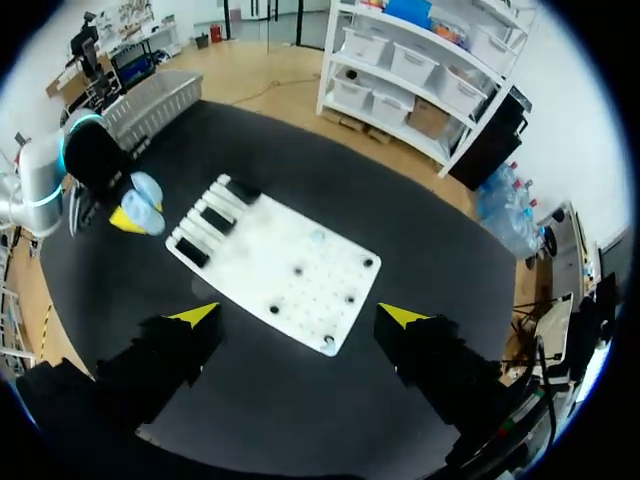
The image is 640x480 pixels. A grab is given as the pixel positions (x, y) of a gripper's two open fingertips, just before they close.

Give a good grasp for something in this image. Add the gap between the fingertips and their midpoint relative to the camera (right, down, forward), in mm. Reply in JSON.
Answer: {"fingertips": [[210, 234], [227, 213]], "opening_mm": 41, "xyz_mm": [-130, -13, 294]}

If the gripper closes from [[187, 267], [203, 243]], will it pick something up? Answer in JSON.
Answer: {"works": true}

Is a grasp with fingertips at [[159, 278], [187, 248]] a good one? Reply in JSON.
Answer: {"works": false, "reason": "finger_hits_object"}

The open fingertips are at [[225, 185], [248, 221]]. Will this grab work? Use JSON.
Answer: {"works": false, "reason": "slips"}

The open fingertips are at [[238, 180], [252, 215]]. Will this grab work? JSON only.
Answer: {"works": true}

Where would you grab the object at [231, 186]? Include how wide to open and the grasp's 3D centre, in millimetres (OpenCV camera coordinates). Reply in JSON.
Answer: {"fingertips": [[234, 210], [255, 186]], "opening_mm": 54, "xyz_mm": [-96, -55, 318]}

